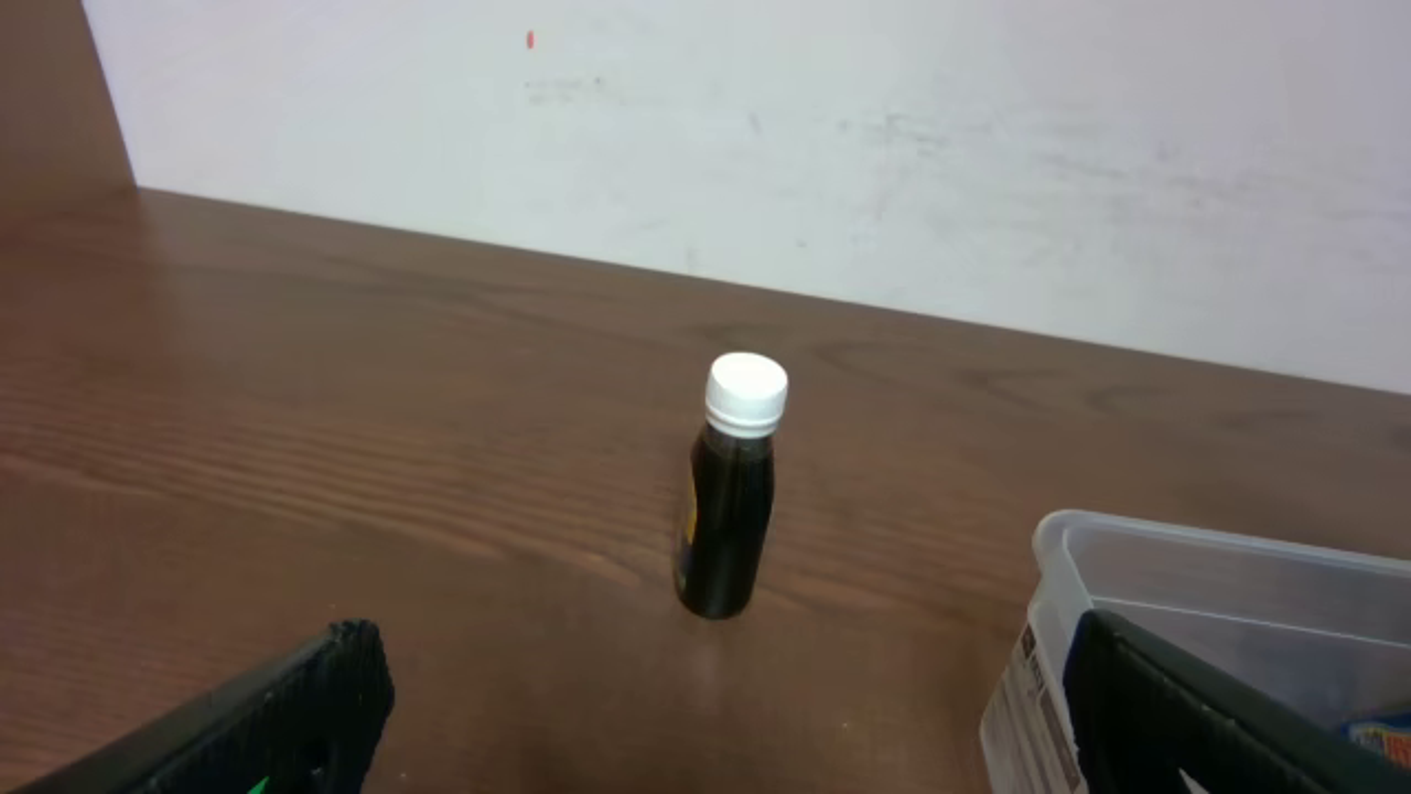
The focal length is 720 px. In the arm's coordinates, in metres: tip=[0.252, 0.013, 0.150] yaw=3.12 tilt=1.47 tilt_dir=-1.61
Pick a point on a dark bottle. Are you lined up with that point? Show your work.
Dark bottle: pixel (728, 519)
Spot straight below the gripper: below the picture
Error right in the picture ≈ 0.024 m
Error up in the picture ≈ 0.150 m
Picture right, in the arm's axes = (cos(yaw), sin(yaw)) = (cos(3.12), sin(3.12)) = (-1.000, 0.022)
Picture up, in the arm's axes = (-sin(yaw), cos(yaw)) = (-0.022, -1.000)
Move = error right × picture right + error up × picture up = 0.024 × (-1.000, 0.022) + 0.150 × (-0.022, -1.000) = (-0.027, -0.149) m
Goal = tip + move = (0.252, 0.013) + (-0.027, -0.149) = (0.225, -0.136) m
Length of the move = √((-0.027)² + (-0.149)²) = 0.151 m
Lined up (within 0.02 m)? 0.151 ≥ 0.02, so no
